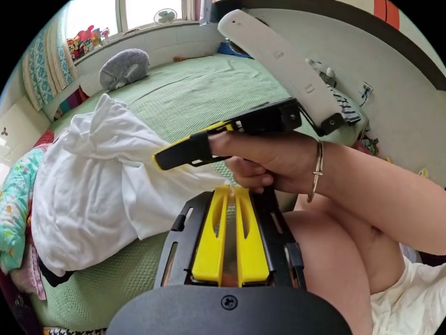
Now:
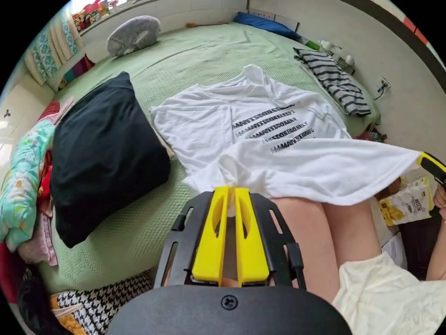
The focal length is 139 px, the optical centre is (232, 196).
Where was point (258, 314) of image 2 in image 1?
on the gripper
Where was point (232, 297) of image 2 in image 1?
on the gripper
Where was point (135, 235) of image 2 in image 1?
[122, 280]
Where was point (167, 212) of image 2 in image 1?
[155, 255]
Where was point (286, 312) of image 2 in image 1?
on the gripper
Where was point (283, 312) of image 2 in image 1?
on the gripper
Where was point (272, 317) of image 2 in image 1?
on the gripper
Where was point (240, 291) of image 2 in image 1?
on the gripper
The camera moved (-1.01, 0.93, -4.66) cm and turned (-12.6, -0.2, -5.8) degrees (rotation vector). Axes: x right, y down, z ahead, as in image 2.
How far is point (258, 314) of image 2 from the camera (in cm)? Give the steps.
Same point in image 1: it moves with the camera, so can't triangulate
Estimated depth ≈ 4.2 cm
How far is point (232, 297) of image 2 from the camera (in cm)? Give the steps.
Same point in image 1: it moves with the camera, so can't triangulate
Estimated depth ≈ 4.8 cm
